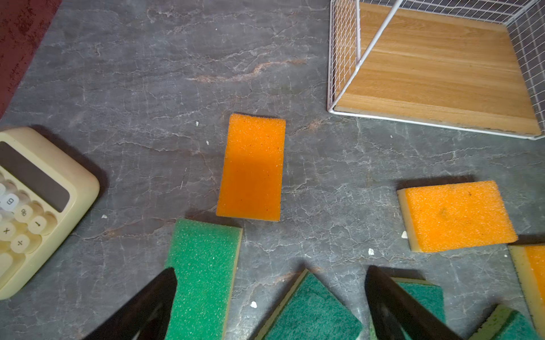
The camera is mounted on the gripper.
Question: In standard pixel coordinates, does the green sponge at pixel column 311, row 315 have a smaller x-coordinate than the cream calculator at pixel column 48, row 188?
(A) yes (B) no
Answer: (B) no

Question: Which way in the image would the orange sponge at pixel column 250, row 190 need to slide to cover the cream calculator at pixel column 48, row 188, right or left?
(A) left (B) right
Answer: (A) left

Question: Rotate this image 180 degrees: would the green sponge at pixel column 311, row 315 then appear higher than the cream calculator at pixel column 48, row 188?
(A) no (B) yes
Answer: (B) yes

